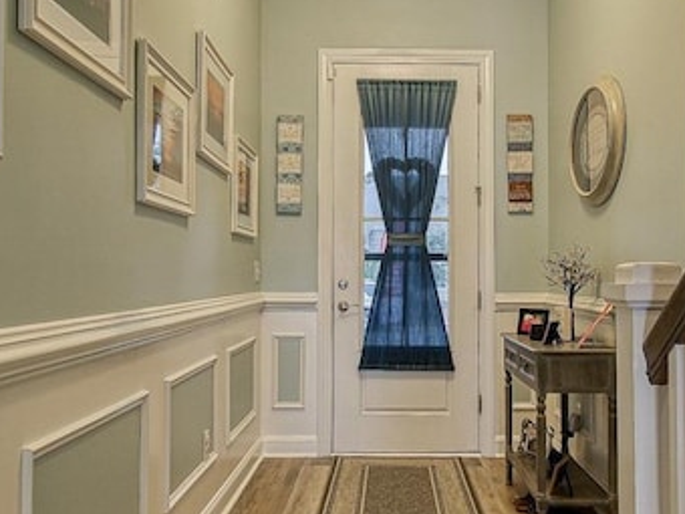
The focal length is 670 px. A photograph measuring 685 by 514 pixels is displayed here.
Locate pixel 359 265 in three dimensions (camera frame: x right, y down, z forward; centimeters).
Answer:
(12, 6, 407)

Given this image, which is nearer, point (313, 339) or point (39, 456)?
point (39, 456)

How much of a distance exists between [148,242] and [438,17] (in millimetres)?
2704

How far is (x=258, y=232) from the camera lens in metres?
4.06

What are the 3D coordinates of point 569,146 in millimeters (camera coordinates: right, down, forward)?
(1195, -578, 3455)

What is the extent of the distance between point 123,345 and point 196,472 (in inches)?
38.0

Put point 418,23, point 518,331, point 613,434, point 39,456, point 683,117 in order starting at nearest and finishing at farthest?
point 39,456, point 683,117, point 613,434, point 518,331, point 418,23

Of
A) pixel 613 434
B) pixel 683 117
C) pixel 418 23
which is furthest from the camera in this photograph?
pixel 418 23

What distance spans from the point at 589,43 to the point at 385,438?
96.3 inches

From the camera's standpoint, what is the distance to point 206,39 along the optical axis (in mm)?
2867

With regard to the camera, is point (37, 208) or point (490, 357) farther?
point (490, 357)

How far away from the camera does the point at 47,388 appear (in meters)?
1.44

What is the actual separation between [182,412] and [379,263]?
1875 millimetres

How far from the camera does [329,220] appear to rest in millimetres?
4091

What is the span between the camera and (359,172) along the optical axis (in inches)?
162

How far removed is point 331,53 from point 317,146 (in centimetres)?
56

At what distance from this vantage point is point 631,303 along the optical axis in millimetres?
1111

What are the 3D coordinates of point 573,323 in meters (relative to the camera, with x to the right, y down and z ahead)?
(1.10, 0.32, 3.07)

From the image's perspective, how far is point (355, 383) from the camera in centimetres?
404

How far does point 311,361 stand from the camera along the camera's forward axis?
4.06 meters

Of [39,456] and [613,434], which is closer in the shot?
[39,456]

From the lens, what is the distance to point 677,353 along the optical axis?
1.00 meters

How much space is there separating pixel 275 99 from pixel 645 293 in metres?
3.38
